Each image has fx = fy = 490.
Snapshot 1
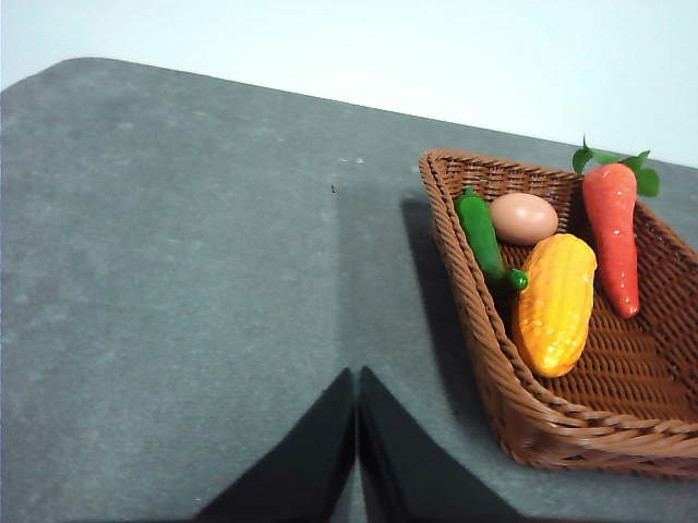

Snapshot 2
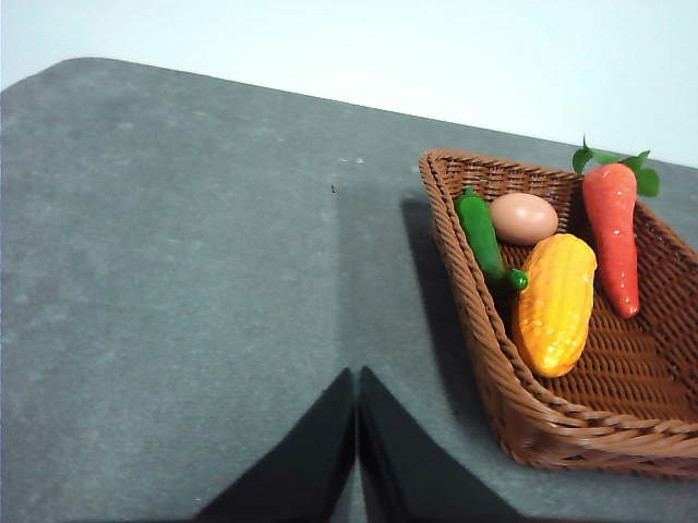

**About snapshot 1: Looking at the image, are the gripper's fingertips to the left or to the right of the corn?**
left

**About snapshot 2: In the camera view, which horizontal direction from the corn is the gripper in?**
left

